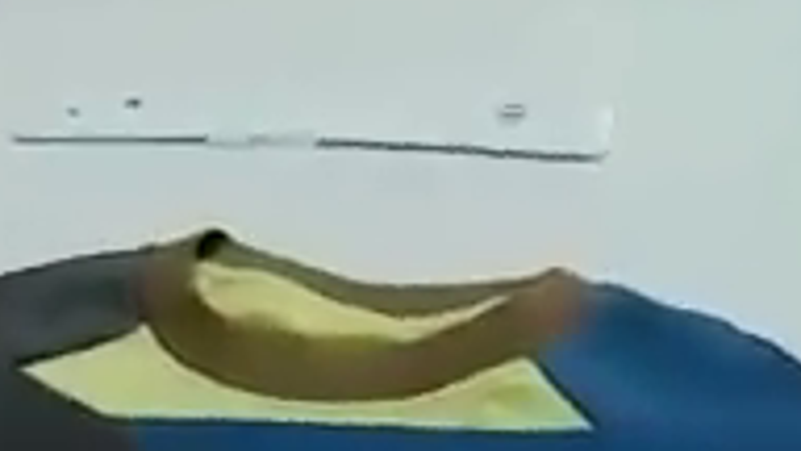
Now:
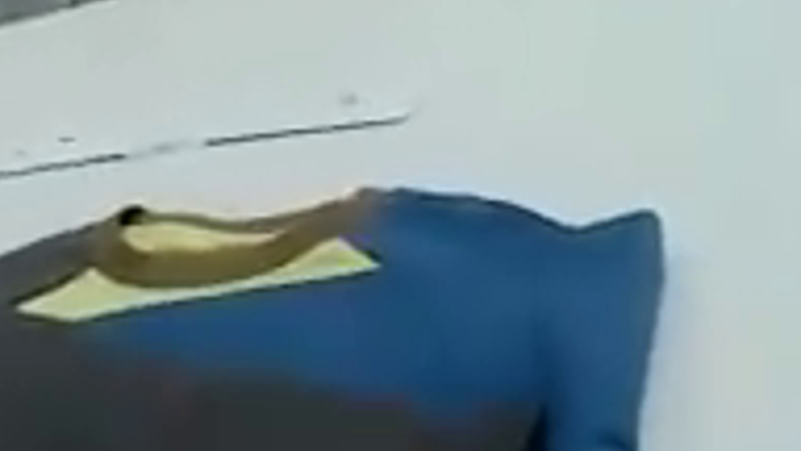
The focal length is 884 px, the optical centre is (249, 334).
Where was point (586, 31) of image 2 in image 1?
out of view
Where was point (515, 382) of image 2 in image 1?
out of view
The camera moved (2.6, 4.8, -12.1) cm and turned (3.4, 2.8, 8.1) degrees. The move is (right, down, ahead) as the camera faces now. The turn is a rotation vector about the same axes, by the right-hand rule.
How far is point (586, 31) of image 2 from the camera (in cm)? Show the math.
Match in image 1: out of view, so can't triangulate
Depth ≈ 50.7 cm
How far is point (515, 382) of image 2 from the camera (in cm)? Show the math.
Match in image 1: out of view, so can't triangulate
Depth ≈ 24.4 cm
